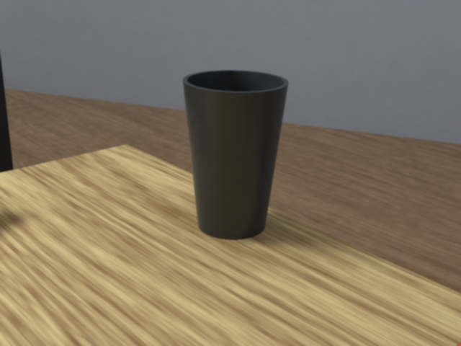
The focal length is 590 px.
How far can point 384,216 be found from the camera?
2619 millimetres

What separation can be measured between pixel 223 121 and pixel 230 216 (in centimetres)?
7.1

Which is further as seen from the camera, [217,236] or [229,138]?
[217,236]

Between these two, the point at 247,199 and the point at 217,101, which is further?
the point at 247,199

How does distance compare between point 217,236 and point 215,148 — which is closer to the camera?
point 215,148

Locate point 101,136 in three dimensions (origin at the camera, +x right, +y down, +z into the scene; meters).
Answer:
(-0.778, -0.220, 3.595)

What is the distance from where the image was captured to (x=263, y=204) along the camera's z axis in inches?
16.74

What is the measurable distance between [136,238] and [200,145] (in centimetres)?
8.3

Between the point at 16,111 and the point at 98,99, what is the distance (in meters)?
0.611

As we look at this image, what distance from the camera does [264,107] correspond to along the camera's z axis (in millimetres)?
387

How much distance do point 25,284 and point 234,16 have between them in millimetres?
3664

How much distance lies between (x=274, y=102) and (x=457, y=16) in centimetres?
338.6

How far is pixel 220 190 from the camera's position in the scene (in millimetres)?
410

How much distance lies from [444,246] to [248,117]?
7.156ft

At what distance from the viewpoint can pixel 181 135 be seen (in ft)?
11.971

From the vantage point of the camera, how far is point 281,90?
392mm

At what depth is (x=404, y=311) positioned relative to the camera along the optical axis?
34.7cm

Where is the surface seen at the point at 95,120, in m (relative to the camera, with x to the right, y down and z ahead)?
(-0.892, -0.350, 3.927)

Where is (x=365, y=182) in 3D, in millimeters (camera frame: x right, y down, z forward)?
(682, 45, 3003)

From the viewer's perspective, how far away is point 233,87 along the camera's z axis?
0.445 meters

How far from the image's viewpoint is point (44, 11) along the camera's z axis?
4.338 m
